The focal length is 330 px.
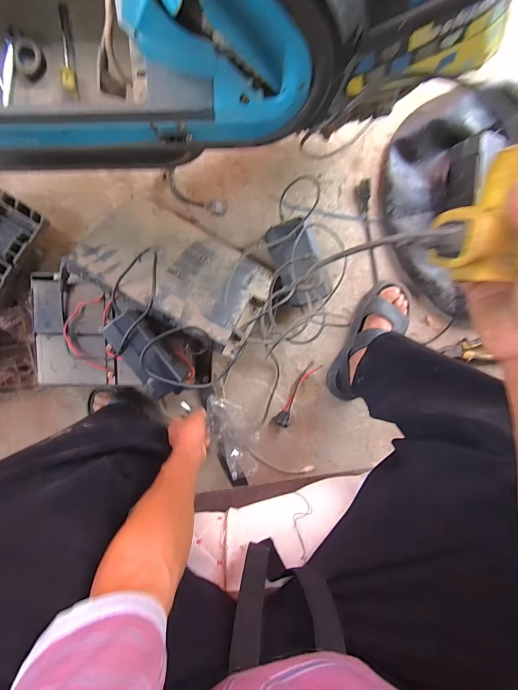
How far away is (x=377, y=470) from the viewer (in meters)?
0.508

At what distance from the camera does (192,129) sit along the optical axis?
1.452ft

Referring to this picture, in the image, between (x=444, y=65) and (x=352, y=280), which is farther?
(x=352, y=280)

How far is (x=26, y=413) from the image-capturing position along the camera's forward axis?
73.8 centimetres

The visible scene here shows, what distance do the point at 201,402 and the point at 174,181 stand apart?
483 millimetres

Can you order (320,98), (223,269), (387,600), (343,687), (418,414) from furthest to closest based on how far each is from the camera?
1. (223,269)
2. (418,414)
3. (320,98)
4. (387,600)
5. (343,687)

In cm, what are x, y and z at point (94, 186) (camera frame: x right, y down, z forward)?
(-35.3, -34.1, 71.1)

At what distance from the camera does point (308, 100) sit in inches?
16.17

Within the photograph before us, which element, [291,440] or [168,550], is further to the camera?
[291,440]

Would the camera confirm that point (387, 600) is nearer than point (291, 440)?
Yes

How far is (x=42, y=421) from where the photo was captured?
742 mm

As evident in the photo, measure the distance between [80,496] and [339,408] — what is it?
1.883 ft

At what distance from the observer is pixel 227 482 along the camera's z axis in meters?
0.789

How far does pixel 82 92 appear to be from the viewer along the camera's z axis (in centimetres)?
53.7

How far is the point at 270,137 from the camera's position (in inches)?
18.32

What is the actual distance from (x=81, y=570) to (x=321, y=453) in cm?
53.6

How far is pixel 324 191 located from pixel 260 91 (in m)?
0.350

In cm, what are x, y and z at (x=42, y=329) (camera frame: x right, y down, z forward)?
(-41.4, -2.9, 62.5)

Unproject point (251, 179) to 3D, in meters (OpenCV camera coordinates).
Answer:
(-0.017, -0.358, 0.720)

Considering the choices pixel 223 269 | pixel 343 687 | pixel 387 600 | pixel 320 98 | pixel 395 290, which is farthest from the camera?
pixel 395 290

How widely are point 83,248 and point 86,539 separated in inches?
18.21

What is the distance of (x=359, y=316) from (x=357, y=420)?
0.251m

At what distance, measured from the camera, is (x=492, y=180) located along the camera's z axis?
0.234 m
